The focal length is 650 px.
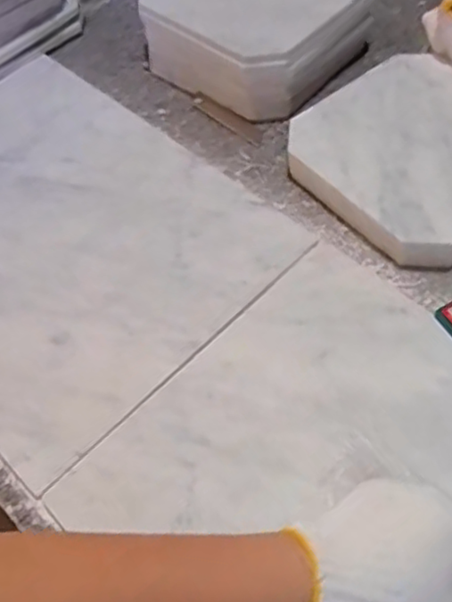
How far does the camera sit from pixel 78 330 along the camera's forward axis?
54.0 centimetres

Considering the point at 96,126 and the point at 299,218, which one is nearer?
the point at 299,218

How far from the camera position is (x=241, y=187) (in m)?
0.622

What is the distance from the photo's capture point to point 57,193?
2.072 ft

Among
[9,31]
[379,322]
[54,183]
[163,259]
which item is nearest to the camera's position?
[379,322]

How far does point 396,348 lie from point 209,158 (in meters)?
0.276

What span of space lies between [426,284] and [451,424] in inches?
5.05

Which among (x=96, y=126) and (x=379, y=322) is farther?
(x=96, y=126)

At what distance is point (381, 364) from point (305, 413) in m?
0.070

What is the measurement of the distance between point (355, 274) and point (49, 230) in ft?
0.914

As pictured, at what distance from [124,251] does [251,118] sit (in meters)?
0.206

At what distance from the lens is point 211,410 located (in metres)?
0.489

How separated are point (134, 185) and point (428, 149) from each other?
27.7 centimetres

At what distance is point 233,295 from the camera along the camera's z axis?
0.547 meters

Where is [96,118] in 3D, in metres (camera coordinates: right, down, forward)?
(-0.136, -0.193, 0.689)

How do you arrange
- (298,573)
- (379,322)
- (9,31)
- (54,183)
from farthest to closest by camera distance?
(9,31) → (54,183) → (379,322) → (298,573)

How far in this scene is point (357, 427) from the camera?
46.8cm

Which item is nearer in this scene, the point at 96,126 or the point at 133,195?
the point at 133,195

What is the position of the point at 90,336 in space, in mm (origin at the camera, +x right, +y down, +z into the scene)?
(-110, 29, 538)

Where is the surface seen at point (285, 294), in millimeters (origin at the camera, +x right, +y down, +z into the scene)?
(50, -5, 544)

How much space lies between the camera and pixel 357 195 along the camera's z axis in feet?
1.853

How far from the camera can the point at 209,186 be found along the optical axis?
2.036ft

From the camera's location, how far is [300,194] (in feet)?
2.001
